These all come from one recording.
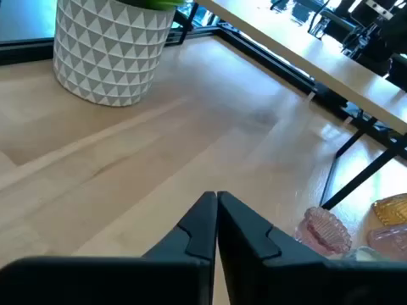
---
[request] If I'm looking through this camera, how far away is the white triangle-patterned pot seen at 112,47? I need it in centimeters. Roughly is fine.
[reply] 29
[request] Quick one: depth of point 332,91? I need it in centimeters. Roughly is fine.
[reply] 72
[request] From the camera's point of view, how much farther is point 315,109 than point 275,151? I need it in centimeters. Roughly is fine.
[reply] 22
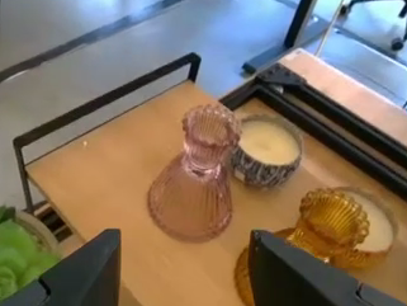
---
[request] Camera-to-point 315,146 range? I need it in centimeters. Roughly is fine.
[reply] 64
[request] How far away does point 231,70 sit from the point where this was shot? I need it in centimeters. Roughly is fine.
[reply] 222
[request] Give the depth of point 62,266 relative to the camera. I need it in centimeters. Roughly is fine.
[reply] 8
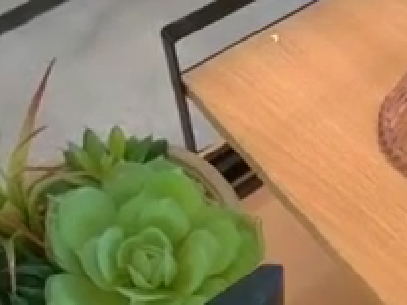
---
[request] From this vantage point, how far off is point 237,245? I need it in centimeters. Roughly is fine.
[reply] 28
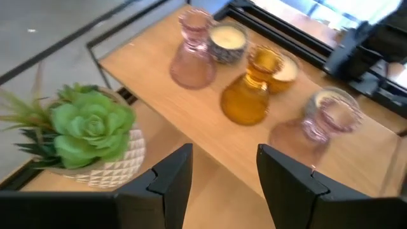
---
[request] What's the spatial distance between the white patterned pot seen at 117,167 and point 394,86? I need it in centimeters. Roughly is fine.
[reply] 64
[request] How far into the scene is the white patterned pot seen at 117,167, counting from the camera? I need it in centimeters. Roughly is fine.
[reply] 29
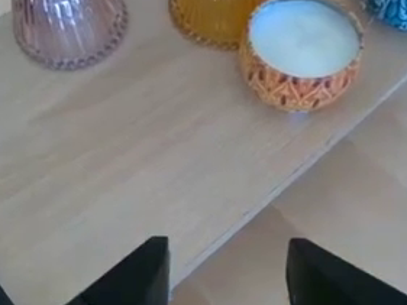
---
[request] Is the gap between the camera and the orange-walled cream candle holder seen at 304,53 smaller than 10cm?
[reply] no
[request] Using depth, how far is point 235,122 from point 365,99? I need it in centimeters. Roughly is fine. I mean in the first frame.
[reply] 19
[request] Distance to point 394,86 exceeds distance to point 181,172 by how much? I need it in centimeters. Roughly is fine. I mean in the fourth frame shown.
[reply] 42
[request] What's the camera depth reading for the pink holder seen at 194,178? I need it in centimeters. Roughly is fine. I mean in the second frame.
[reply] 30
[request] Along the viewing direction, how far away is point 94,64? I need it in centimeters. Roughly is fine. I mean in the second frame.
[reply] 206
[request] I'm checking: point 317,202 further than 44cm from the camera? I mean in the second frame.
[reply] no
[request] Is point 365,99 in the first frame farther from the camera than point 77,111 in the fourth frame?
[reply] yes
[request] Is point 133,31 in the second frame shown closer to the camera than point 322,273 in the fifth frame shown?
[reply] no
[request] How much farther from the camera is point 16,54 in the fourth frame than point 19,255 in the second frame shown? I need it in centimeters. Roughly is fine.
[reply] 127
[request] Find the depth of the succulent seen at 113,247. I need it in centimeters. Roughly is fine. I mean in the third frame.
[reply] 28
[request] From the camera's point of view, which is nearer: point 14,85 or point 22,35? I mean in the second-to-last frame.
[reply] point 14,85
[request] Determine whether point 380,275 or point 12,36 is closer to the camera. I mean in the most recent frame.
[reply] point 12,36
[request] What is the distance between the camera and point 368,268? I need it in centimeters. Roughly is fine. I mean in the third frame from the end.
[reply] 27
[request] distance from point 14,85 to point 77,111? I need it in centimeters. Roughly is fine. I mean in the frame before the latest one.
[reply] 167
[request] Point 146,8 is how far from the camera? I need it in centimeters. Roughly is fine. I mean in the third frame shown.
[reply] 191
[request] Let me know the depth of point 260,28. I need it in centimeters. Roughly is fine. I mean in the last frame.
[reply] 25
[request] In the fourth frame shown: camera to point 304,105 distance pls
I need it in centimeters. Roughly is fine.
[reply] 31
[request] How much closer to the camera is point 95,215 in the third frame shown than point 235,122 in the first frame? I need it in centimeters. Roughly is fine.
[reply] 17
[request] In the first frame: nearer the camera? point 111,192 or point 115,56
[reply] point 111,192
